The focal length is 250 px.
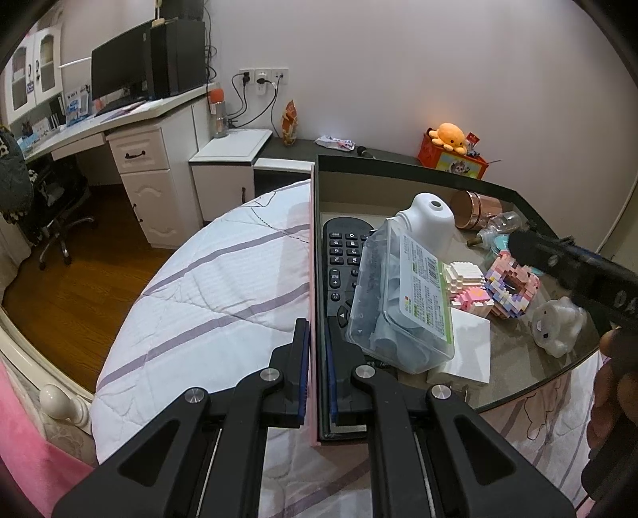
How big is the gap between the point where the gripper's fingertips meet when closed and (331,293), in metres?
0.04

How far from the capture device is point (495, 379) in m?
0.13

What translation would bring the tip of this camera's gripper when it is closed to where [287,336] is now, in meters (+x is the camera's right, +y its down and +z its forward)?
(-0.017, 0.015, 0.028)

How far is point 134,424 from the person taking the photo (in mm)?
98

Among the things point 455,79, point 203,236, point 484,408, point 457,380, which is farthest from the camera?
point 455,79

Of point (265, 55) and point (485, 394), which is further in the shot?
point (265, 55)

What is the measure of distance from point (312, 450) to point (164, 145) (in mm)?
983

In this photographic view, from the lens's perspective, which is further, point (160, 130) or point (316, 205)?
point (160, 130)

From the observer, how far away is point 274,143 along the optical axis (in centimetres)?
112.1

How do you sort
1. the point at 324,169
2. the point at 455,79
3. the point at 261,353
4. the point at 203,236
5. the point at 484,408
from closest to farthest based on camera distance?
1. the point at 484,408
2. the point at 261,353
3. the point at 203,236
4. the point at 324,169
5. the point at 455,79

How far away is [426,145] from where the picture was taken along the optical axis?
1.08 metres

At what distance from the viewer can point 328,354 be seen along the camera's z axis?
89mm

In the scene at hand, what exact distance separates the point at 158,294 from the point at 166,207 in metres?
0.96

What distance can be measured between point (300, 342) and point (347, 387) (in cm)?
2.9

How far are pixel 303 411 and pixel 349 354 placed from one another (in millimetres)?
29

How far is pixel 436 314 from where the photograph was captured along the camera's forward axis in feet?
0.40

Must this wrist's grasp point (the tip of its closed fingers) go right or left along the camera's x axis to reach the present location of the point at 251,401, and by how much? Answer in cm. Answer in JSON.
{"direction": "left", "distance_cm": 1.8}

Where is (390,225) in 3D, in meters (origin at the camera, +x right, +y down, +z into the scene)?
(0.050, -0.024, 0.153)

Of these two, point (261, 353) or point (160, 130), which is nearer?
point (261, 353)

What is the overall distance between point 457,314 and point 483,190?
0.651 ft

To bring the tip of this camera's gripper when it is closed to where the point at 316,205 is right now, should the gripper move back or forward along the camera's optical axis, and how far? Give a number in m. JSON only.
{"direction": "forward", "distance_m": 0.030}

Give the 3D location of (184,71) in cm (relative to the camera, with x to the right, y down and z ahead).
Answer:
(-55.5, -82.2, 70.9)

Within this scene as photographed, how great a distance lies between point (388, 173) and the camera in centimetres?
24.2

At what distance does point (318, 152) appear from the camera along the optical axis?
3.521 feet

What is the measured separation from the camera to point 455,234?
0.24 meters

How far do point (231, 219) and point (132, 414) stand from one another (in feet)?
0.64

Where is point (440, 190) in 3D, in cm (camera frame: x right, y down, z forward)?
(14.8, -8.4, 24.9)
